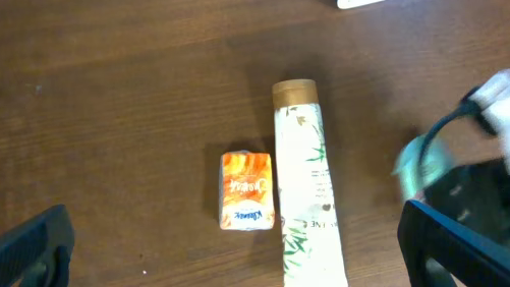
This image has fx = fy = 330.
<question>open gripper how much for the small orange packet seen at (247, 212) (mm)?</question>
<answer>53 mm</answer>
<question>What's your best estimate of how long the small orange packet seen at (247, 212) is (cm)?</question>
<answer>7.7 cm</answer>
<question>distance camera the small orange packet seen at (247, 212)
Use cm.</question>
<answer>33.3 cm</answer>
